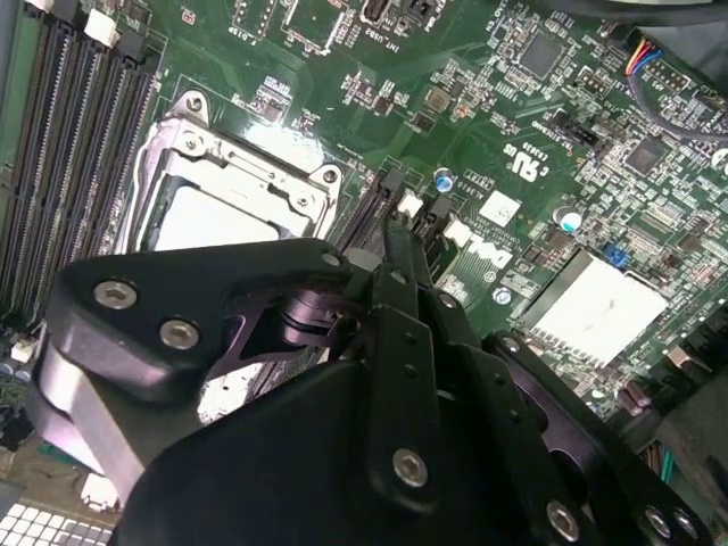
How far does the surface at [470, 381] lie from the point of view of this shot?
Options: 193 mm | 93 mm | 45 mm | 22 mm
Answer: 93 mm
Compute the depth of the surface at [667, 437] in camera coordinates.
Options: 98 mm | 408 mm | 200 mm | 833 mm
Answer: 200 mm
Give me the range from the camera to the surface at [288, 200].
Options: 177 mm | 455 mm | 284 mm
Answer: 177 mm
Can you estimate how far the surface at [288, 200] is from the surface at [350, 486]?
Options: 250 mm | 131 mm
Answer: 131 mm
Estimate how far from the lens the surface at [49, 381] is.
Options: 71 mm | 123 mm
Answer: 71 mm
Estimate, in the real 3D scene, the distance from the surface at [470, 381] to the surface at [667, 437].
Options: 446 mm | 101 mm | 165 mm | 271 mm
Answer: 165 mm
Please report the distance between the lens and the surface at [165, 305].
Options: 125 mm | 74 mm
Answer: 74 mm
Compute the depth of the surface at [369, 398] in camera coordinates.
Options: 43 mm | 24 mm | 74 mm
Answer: 74 mm
